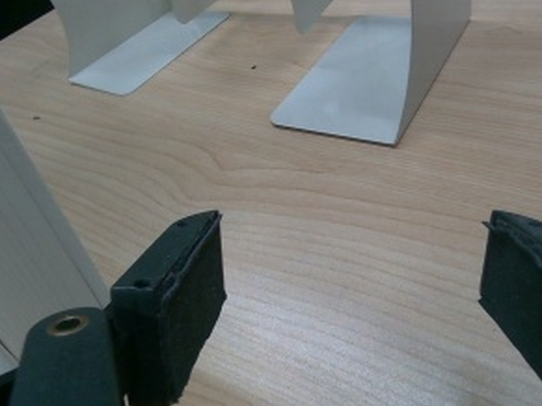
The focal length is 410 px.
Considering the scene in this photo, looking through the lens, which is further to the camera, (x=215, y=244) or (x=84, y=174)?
(x=84, y=174)

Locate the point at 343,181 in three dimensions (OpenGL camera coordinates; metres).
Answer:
(0.036, 0.010, -0.196)

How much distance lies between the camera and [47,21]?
538 millimetres

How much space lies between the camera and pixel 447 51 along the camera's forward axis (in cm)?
23.5

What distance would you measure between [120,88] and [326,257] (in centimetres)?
25.2

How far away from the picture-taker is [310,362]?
0.471ft

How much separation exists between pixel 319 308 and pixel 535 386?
0.251 ft

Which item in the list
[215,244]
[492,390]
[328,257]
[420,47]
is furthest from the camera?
[420,47]

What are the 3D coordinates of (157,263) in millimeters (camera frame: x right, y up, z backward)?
(-21, -11, -78)

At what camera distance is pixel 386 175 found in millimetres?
190

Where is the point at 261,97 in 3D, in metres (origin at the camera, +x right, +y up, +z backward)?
(-0.005, 0.069, -0.270)

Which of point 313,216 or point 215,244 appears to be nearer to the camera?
point 215,244

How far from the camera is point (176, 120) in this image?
0.284 m

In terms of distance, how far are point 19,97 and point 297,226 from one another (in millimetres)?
330

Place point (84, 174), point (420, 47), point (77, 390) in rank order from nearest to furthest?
point (77, 390) → point (420, 47) → point (84, 174)

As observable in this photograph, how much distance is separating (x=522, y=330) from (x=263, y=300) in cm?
10.6

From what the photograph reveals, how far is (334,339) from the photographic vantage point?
146mm

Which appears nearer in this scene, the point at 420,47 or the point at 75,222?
the point at 420,47

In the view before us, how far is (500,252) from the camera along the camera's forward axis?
3.27 inches

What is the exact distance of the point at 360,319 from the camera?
0.484ft

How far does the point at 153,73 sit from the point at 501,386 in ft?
1.061

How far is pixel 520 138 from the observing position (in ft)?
0.587

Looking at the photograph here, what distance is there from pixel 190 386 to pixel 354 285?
0.072 m
